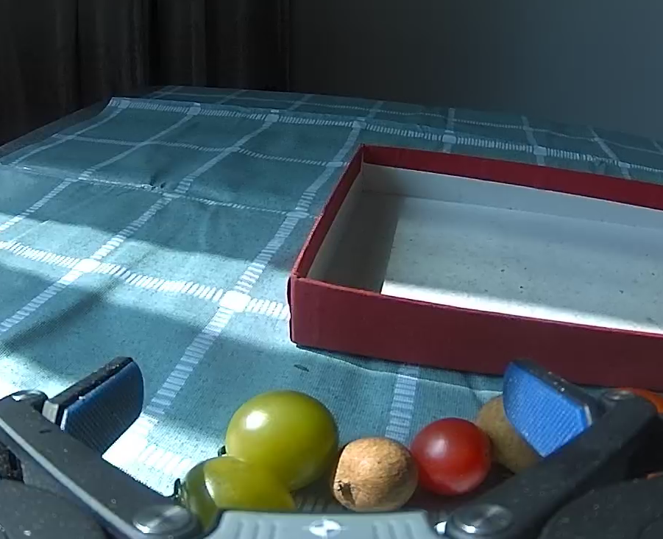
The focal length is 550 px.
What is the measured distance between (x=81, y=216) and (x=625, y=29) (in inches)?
42.70

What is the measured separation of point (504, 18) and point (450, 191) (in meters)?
0.886

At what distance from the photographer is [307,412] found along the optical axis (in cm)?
16.3

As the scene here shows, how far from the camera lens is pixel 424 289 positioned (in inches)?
10.89

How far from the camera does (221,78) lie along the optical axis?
3.848 ft

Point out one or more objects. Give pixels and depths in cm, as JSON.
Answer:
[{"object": "green fruit", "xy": [282, 436], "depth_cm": 15.7}]

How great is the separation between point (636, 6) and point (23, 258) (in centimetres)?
114.9

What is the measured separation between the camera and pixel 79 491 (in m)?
0.069

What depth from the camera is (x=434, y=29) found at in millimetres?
1133

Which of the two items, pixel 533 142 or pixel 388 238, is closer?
pixel 388 238

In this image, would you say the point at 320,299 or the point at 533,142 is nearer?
the point at 320,299

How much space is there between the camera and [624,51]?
963 mm

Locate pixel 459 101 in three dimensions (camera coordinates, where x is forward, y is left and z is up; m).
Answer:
(1.184, -0.292, 0.379)

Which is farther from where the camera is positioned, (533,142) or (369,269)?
(533,142)

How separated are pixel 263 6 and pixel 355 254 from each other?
1086mm

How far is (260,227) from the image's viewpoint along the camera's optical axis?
1.083 feet

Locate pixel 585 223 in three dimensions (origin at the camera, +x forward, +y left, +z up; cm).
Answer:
(35.1, -17.5, 3.0)

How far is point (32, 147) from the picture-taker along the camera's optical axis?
0.453m
